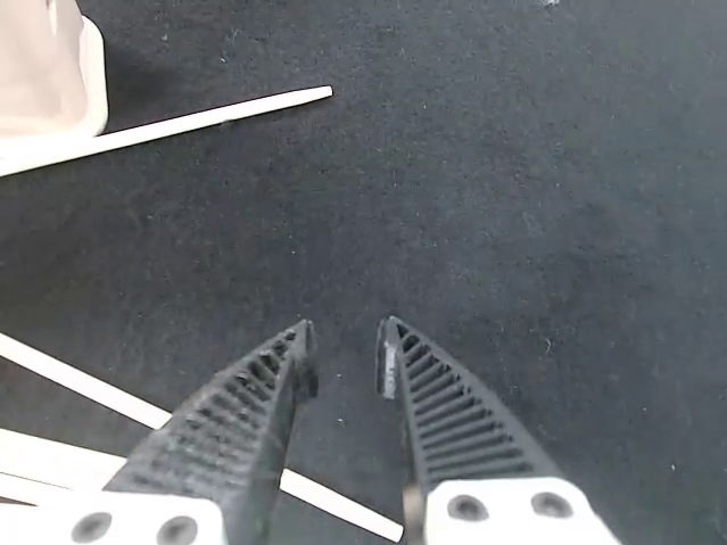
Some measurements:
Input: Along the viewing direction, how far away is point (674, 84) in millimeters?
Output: approximately 243 mm
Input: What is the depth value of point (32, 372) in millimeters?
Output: approximately 170 mm
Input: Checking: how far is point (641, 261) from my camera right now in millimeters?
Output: approximately 208 mm
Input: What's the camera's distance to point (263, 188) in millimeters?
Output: approximately 202 mm
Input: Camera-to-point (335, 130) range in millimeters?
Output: approximately 215 mm
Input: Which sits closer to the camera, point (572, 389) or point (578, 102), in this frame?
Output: point (572, 389)
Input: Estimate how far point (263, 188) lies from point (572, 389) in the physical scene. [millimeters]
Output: approximately 138 mm
